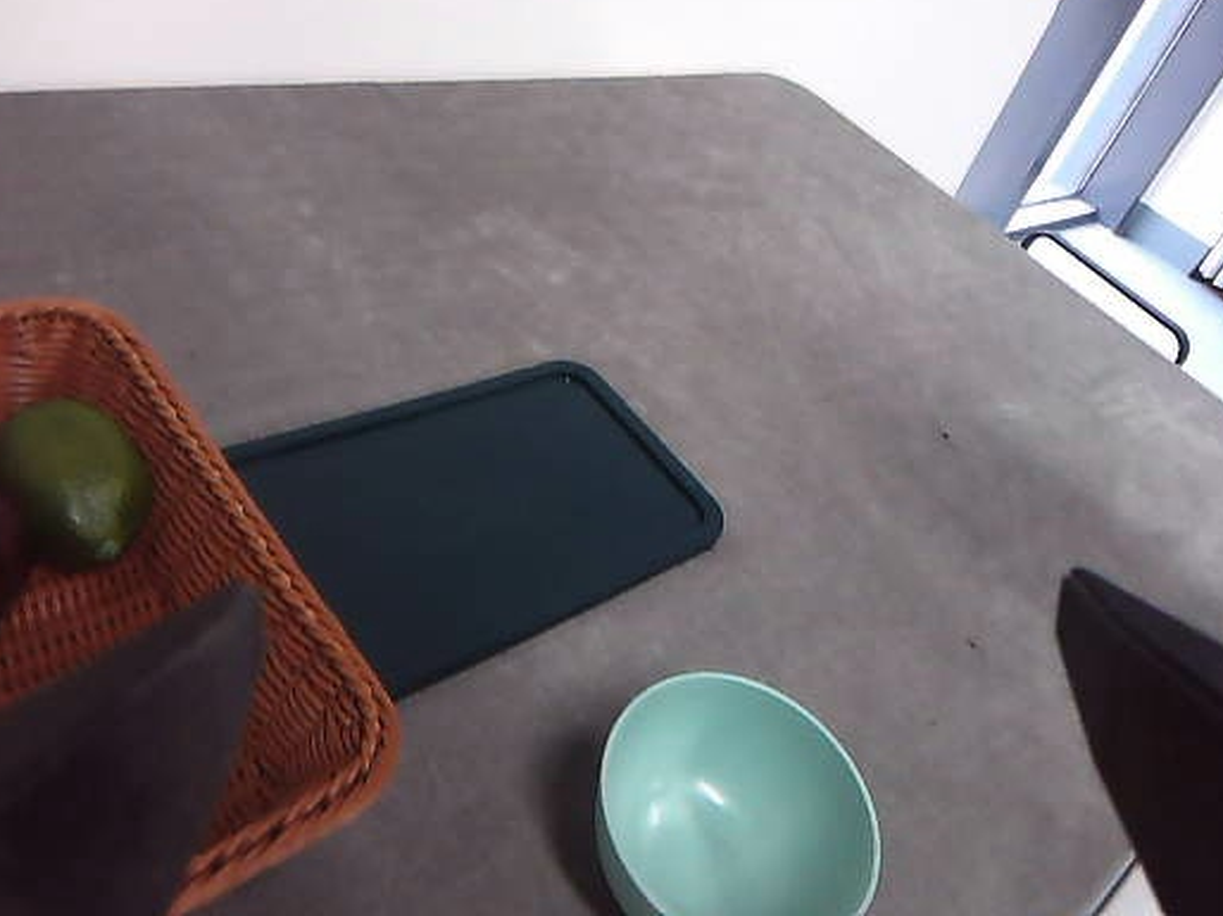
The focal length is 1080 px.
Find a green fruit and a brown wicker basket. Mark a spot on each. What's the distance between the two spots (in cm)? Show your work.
Green fruit: at (72, 474), depth ≈ 44.2 cm
Brown wicker basket: at (322, 731), depth ≈ 40.9 cm
Difference across the image ≈ 14.6 cm
Depth difference = 44.2 - 40.9 = 3.3 cm
Distance = √(difference across the image² + depth difference²) = √(14.6² + 3.3²) = 15.0 cm
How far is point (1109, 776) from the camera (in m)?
0.11
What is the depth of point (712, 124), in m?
1.10
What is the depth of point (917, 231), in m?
1.07
